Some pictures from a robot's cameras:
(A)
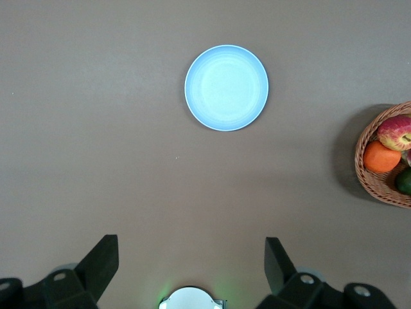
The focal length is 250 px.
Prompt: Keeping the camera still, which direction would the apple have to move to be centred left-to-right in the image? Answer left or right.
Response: left

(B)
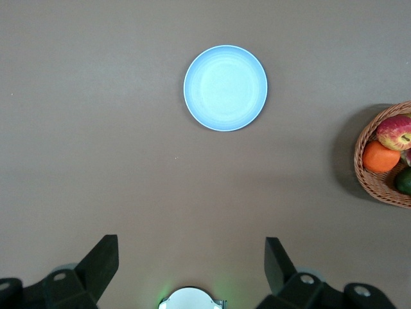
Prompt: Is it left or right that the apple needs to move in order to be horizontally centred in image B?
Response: left

